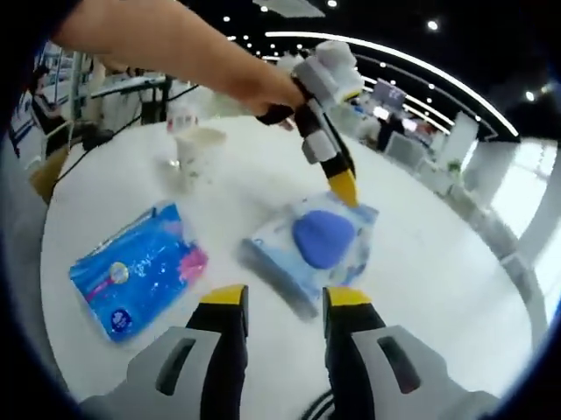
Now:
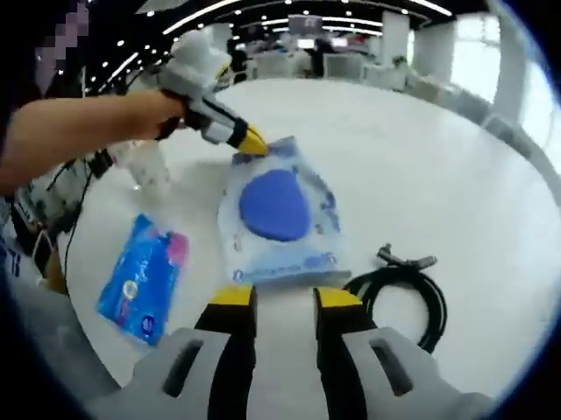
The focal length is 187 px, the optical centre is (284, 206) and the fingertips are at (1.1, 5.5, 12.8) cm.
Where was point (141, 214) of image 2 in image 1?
[173, 202]
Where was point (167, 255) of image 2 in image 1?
[179, 262]
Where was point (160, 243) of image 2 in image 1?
[177, 247]
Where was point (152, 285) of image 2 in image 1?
[146, 284]
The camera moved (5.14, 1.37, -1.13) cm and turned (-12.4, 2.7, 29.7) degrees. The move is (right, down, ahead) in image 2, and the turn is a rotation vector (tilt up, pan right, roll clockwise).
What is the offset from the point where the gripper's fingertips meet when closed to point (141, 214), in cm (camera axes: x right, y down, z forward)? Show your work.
Same point in image 1: (173, 202)
Lens distortion: too large to triangulate
Estimated depth ≈ 16.9 cm
Right of the camera ≈ -16.5 cm
Down from the camera ≈ 0.9 cm
From the fingertips = (right, down, depth) − fingertips = (-16.5, 0.9, 16.9) − (1.1, 5.5, 12.8) = (-17.6, -4.6, 4.1) cm
Between the fingers? no
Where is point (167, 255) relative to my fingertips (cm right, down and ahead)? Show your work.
Same point in image 1: (179, 262)
Lens distortion: too large to triangulate
Estimated depth ≈ 16.7 cm
Right of the camera ≈ -12.5 cm
Down from the camera ≈ 5.2 cm
From the fingertips = (right, down, depth) − fingertips = (-12.5, 5.2, 16.7) − (1.1, 5.5, 12.8) = (-13.6, -0.3, 3.9) cm
Between the fingers? no
